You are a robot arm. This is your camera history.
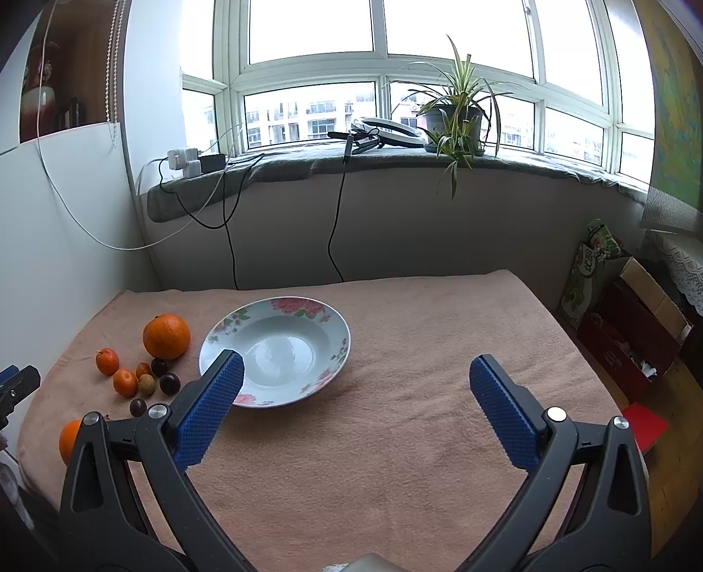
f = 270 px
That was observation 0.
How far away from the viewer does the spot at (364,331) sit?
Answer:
34.7 cm
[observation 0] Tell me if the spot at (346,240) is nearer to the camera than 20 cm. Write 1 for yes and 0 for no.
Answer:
0
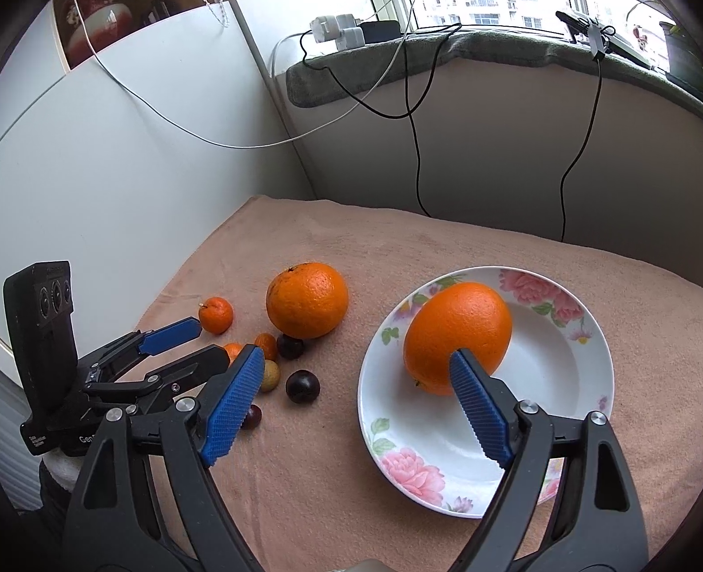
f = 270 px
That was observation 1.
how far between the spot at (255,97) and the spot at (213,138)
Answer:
11.9 cm
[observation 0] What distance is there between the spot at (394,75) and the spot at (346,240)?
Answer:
95.0 cm
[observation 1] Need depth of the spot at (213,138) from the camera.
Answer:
35.4 cm
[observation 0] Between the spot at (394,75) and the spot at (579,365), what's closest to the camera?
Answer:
the spot at (579,365)
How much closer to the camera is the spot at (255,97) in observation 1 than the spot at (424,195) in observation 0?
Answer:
12.2 cm
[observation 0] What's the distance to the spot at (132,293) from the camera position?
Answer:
45.1 cm
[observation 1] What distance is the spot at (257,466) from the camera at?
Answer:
17.5 cm
